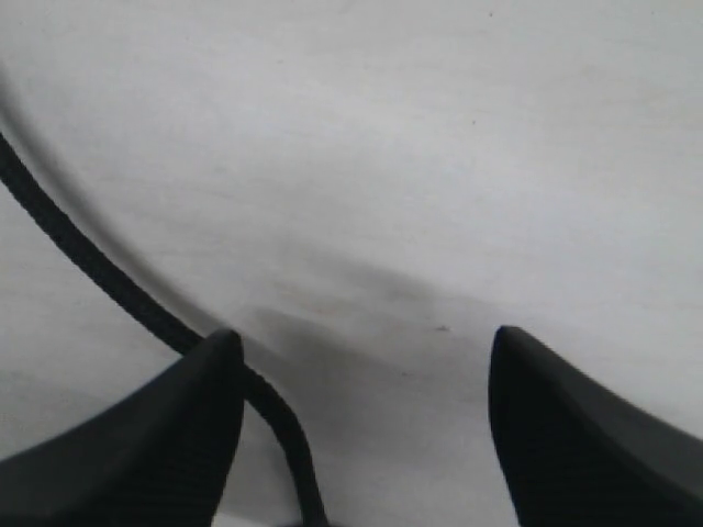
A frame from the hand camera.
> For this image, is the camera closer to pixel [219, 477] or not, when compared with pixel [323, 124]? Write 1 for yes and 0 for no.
1
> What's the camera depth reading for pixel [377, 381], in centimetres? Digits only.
16.1
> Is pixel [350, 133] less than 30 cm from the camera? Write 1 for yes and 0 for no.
1
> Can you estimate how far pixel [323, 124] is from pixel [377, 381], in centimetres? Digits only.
7.7
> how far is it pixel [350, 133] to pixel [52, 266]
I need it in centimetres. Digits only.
9.2
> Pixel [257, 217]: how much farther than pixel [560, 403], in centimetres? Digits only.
7.0
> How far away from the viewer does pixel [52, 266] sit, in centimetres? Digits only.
15.2
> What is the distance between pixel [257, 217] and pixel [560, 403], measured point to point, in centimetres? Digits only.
9.7
